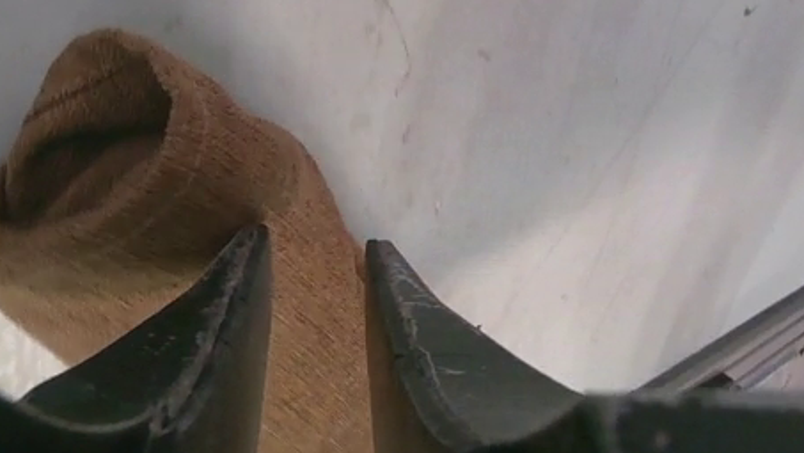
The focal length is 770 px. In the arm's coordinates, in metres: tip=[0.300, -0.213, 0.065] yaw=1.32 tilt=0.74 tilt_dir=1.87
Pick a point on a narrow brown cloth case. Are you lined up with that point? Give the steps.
Narrow brown cloth case: at (153, 178)
Spot straight below the gripper: (253, 207)
Gap right in the picture ≈ -0.021 m
Gap up in the picture ≈ 0.014 m
Picture right, in the arm's axes = (cos(yaw), sin(yaw)) = (cos(1.32), sin(1.32)) = (0.248, 0.969)
Picture up, in the arm's axes = (-sin(yaw), cos(yaw)) = (-0.969, 0.248)
Move = gap right · picture right + gap up · picture up = -0.021 · (0.248, 0.969) + 0.014 · (-0.969, 0.248) = (-0.019, -0.017) m
Target = tip + move = (0.300, -0.213) + (-0.019, -0.017) = (0.281, -0.230) m
Length of the move = √((-0.019)² + (-0.017)²) = 0.025 m
Lined up (within 0.02 m)? 0.025 ≥ 0.02, so no
